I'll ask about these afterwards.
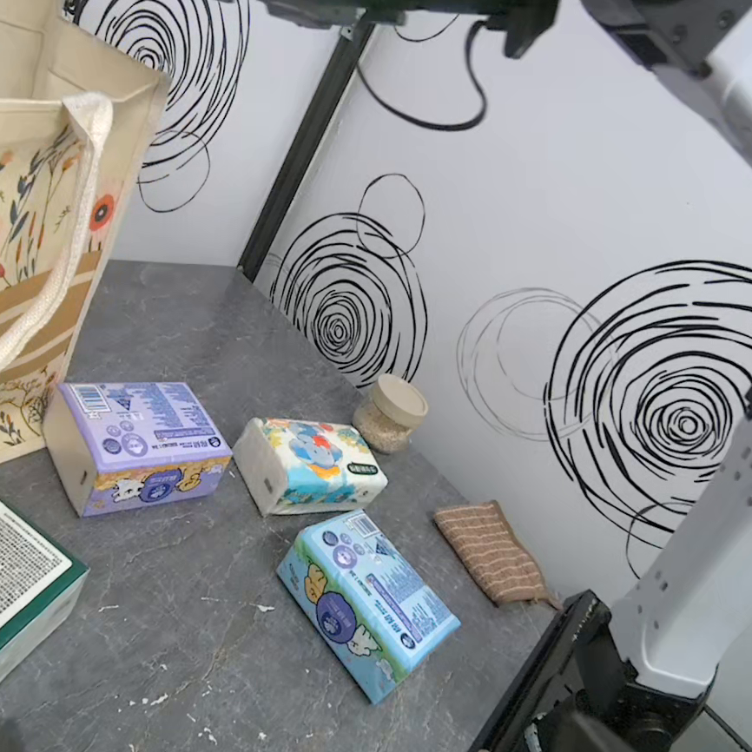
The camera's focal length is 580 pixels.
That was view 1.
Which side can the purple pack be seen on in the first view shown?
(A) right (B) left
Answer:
(B) left
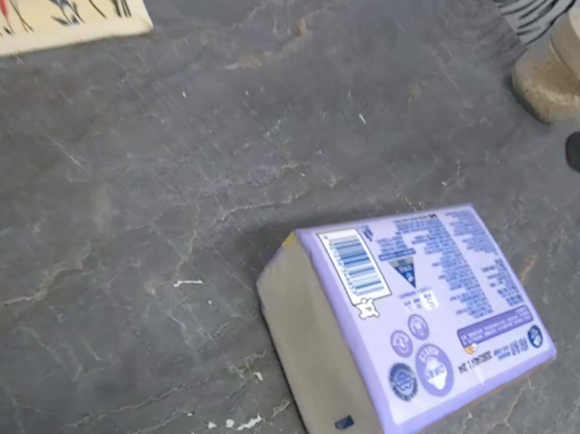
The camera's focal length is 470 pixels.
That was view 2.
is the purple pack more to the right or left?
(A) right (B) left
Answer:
(A) right
